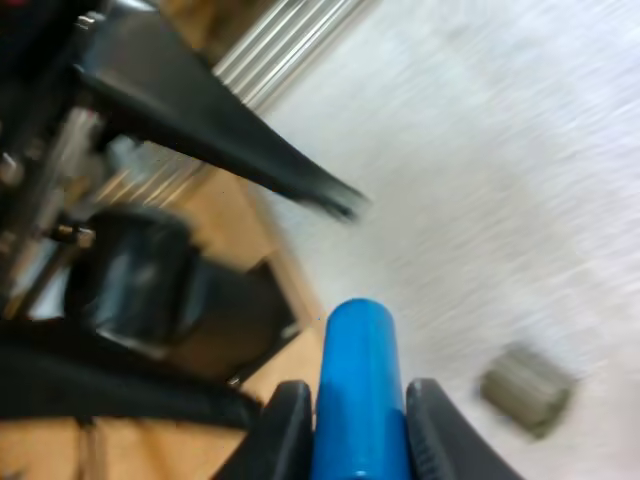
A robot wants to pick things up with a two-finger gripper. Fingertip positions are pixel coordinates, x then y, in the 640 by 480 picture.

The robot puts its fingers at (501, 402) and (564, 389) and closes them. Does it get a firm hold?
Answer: No

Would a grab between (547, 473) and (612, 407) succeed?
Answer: No

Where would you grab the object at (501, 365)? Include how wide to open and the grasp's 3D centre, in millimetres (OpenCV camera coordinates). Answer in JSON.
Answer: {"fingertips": [[487, 409], [580, 381]], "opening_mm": 56, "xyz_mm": [117, 84, 350]}

